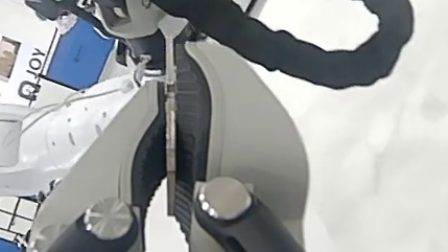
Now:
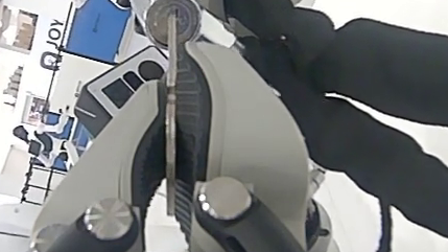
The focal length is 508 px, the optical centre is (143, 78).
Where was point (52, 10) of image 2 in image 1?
[35, 40]
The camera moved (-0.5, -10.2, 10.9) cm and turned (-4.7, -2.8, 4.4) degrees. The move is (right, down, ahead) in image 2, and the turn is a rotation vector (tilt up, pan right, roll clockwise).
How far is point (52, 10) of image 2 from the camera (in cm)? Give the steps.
In image 1: (35, 40)
Lens distortion: small
Corrected for the turn = (35, 40) rotated by (4.7, 2.8, -4.4) degrees = (56, 6)
Parallax in x = 56 - 52 = 4 px, too small to triangulate
Depth ≈ 551.8 cm
